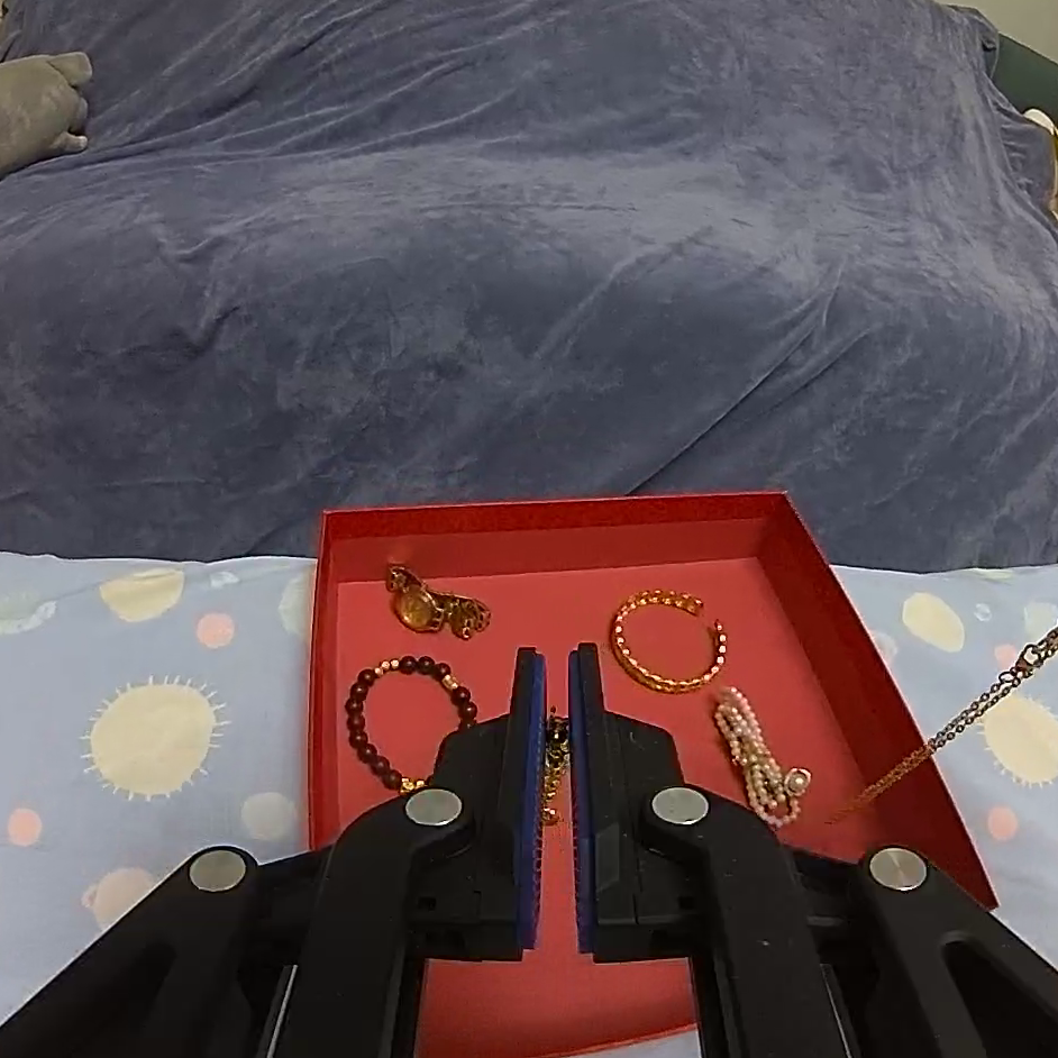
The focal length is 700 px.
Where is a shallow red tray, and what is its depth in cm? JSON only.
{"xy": [845, 681], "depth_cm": 30.4}
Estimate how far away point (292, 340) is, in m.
0.67
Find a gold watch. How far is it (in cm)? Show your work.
Position in the image: (431, 608)
Endpoints: (386, 589), (479, 631)
Size in pixels = sqrt((479 - 386)^2 + (631 - 589)^2) = 102 px
Real size ≈ 5.0 cm
Depth = focal length * real size / size in pixels = 700 * 5.0 / 102 = 34.3 cm
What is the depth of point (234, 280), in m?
0.64
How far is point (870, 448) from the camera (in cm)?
81.9
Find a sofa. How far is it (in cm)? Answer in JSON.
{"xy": [468, 194], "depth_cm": 74.8}
